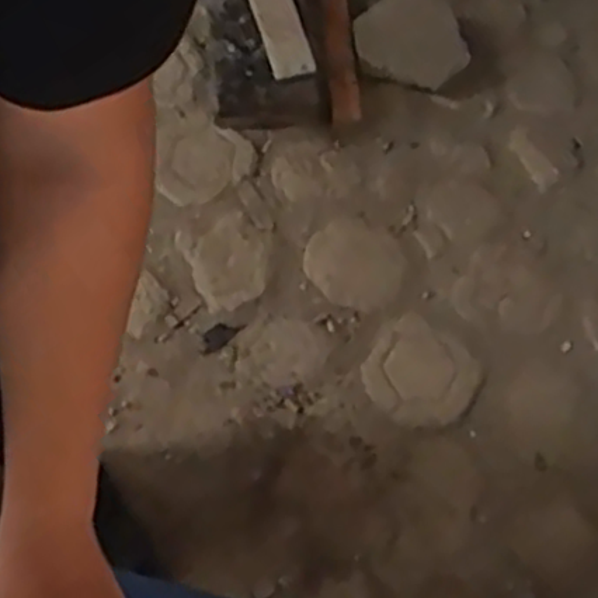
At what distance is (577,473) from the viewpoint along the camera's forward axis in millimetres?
1397

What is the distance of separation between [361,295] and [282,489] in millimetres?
349

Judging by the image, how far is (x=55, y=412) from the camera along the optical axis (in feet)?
1.698

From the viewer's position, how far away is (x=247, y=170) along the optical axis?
1.590 meters

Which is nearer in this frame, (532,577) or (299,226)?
(532,577)

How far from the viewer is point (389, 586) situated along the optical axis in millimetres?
1332

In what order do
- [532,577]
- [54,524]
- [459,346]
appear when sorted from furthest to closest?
[459,346]
[532,577]
[54,524]

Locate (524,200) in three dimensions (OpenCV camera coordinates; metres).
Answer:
(0.392, -0.172, 1.588)

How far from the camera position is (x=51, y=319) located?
49.1 cm

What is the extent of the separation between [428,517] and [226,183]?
65.8 cm

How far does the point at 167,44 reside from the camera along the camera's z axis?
0.396 metres

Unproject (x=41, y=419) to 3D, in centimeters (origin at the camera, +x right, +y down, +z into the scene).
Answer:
(-14.8, 6.9, 52.0)

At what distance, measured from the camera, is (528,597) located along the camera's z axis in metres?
1.341

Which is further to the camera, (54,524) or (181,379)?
(181,379)

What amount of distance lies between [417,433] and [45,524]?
3.187 feet

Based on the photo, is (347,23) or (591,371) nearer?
(591,371)

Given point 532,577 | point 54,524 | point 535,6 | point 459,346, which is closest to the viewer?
point 54,524

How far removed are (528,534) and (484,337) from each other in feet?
1.049

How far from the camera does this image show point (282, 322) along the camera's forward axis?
1.480 metres

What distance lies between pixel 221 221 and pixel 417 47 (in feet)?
1.624

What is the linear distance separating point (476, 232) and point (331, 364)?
0.341 m

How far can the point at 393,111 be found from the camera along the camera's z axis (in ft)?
5.283

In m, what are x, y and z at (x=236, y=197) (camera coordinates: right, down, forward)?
(-0.109, -0.178, 1.582)
